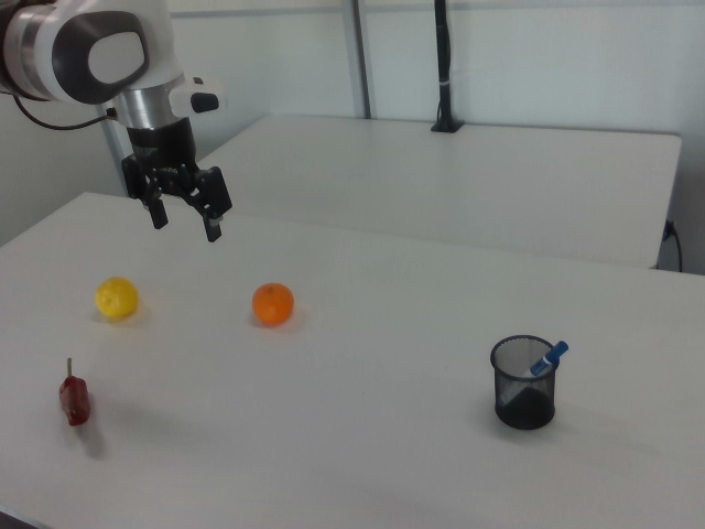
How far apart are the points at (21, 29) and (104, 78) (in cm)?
9.2
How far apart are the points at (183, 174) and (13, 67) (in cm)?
22.4
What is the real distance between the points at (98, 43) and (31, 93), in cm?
10.2
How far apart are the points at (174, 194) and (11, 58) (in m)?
0.252
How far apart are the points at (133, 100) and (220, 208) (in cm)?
16.7
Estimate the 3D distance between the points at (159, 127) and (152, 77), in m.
0.064
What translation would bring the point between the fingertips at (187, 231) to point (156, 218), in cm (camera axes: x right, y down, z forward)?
-4.3, -1.8, 0.3
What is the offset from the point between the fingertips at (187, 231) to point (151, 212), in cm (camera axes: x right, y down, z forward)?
-4.8, -2.7, -0.4
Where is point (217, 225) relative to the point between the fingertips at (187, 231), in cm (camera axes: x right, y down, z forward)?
4.8, -0.7, -3.7
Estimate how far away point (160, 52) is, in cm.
74.7
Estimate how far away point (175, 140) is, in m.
0.805
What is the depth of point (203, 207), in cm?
85.4
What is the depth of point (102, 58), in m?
0.668
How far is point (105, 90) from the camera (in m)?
0.684
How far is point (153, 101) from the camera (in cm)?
76.4
